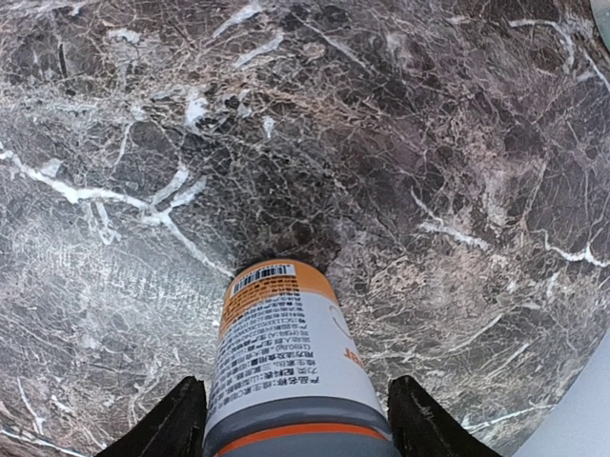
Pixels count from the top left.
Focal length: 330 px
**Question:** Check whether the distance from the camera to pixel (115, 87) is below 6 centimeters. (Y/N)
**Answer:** N

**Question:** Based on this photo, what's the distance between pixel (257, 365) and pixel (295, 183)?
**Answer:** 7.6 centimeters

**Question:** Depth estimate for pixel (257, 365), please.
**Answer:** 8.6 centimeters

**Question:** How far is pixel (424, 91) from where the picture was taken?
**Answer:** 12.8 centimeters

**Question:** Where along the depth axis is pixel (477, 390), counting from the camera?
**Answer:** 19.7 centimeters

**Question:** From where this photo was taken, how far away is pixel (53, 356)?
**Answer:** 15.2 centimeters

